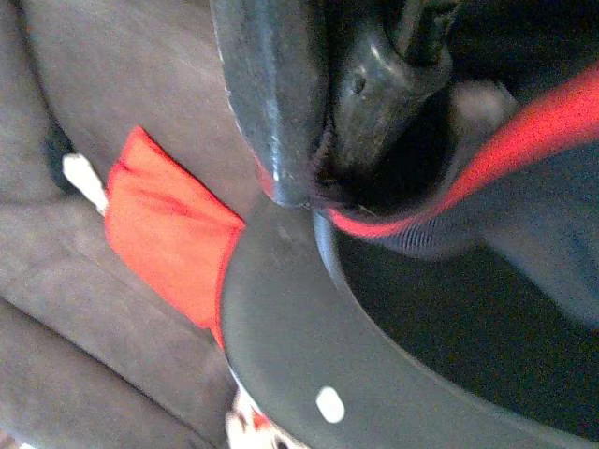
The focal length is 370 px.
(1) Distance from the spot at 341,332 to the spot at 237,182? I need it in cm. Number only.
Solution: 34.9
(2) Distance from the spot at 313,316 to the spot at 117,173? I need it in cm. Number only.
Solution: 48.5
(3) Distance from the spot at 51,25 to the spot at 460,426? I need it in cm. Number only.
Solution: 77.8
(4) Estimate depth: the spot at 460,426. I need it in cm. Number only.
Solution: 31.4
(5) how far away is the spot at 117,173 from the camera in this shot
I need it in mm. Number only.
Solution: 645
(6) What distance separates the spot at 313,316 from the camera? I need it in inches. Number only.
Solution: 12.9
